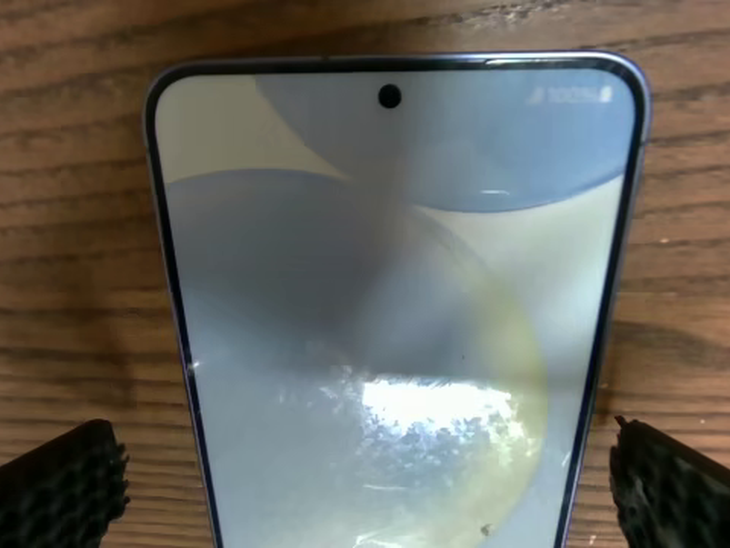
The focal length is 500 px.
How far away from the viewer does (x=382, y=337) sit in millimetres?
91

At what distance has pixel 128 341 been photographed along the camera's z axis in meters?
0.097

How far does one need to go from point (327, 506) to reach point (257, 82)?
0.086 m

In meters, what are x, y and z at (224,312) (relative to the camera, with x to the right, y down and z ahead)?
(-0.026, 0.007, 0.090)

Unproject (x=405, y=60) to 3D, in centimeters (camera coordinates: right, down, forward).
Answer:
(0.6, -3.2, 7.4)

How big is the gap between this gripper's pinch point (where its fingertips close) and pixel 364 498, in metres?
0.018

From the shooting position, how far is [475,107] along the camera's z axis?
74mm

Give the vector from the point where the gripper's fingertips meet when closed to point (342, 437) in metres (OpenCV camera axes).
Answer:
(-0.001, -0.001, 0.004)

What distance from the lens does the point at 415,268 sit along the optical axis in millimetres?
86

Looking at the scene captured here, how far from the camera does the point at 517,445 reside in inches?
3.90

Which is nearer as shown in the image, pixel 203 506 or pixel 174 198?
pixel 174 198

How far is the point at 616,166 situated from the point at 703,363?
4.9 centimetres

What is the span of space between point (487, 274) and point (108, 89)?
7.0 cm

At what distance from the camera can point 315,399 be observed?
96 mm

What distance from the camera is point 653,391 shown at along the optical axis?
100 mm

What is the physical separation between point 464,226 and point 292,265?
30 millimetres

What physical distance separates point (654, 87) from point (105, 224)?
96 mm

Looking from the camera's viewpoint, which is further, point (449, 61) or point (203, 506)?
point (203, 506)

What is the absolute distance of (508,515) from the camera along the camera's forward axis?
107 mm

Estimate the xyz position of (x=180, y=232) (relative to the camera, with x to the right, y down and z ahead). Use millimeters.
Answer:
(-32, -7, 85)

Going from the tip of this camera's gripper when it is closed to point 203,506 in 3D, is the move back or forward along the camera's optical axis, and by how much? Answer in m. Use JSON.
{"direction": "forward", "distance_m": 0.018}

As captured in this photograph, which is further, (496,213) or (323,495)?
(323,495)

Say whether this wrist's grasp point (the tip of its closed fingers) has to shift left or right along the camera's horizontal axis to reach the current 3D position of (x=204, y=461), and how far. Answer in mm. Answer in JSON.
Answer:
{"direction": "left", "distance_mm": 31}

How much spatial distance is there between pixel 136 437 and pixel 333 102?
8.2cm

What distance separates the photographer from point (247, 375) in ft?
0.309
